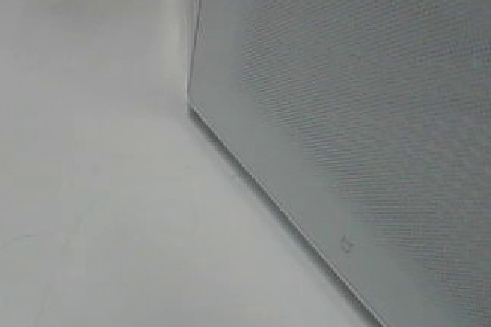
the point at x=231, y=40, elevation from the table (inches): 3.5
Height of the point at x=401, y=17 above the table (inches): 6.9
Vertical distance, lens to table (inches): 14.4
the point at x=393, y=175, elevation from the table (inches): 4.0
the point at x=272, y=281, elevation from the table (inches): 0.0
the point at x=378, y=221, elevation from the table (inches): 2.7
